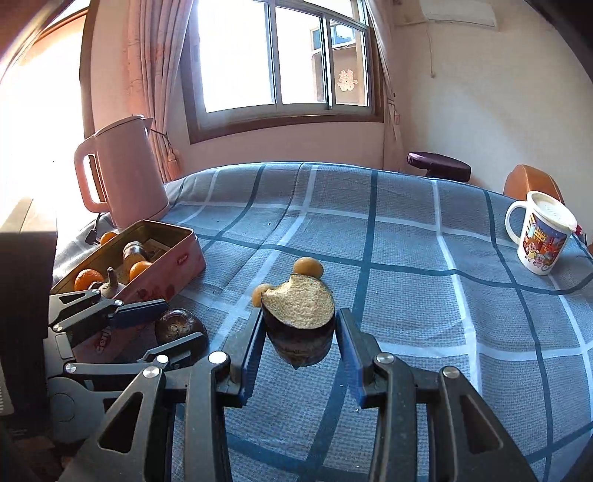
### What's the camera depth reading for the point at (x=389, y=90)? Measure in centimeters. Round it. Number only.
166

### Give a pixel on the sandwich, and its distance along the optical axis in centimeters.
not visible

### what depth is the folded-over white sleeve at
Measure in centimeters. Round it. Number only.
not in frame

